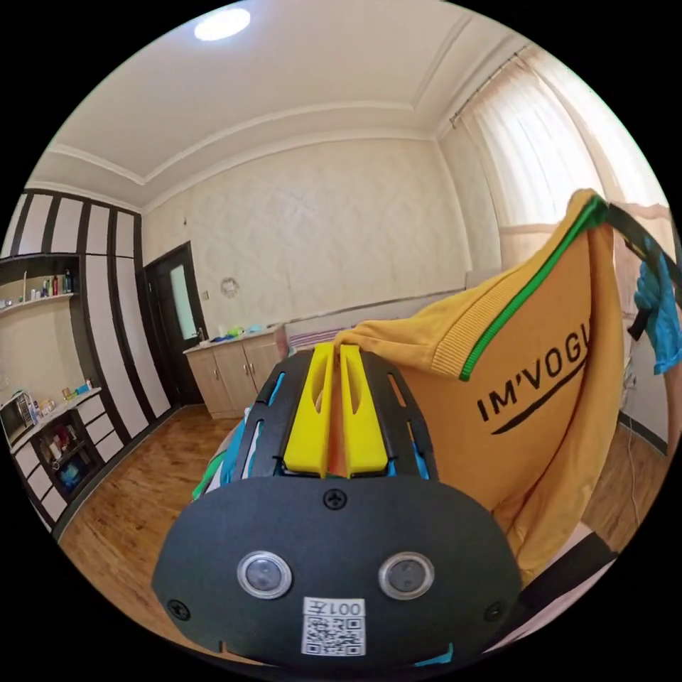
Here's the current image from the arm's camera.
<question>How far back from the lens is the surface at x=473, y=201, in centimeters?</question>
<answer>Its depth is about 165.2 cm.</answer>
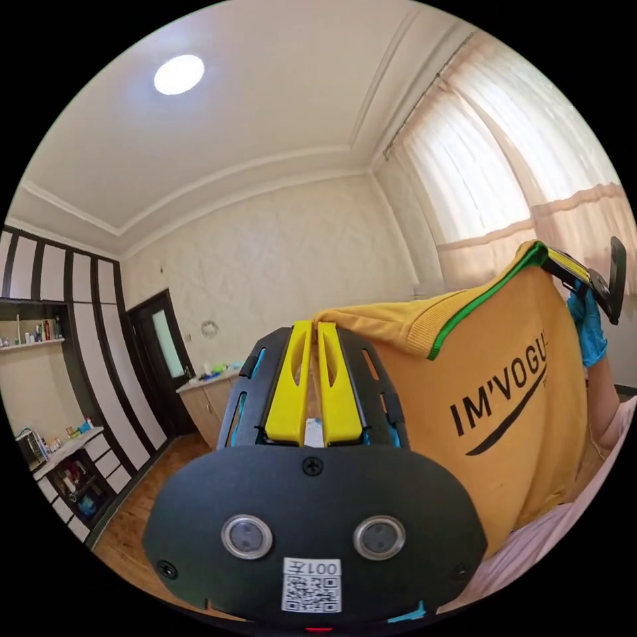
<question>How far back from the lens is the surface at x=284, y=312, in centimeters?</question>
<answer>Its depth is about 227.7 cm.</answer>
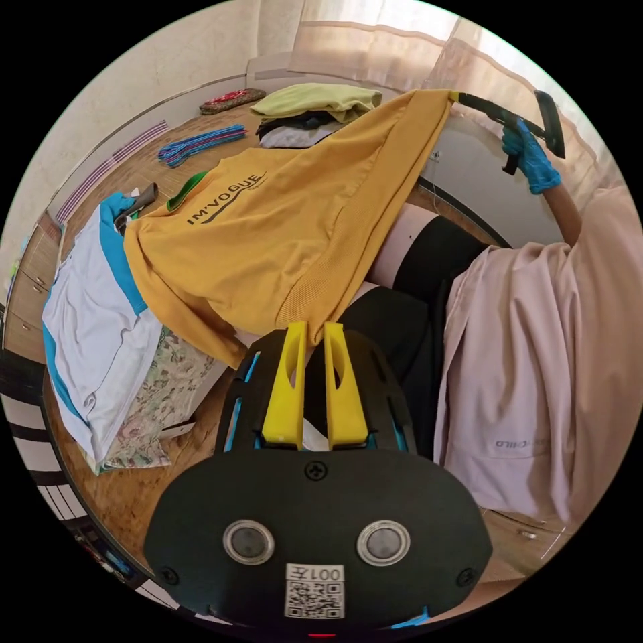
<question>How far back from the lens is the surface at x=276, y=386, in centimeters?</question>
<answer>Its depth is about 7.9 cm.</answer>
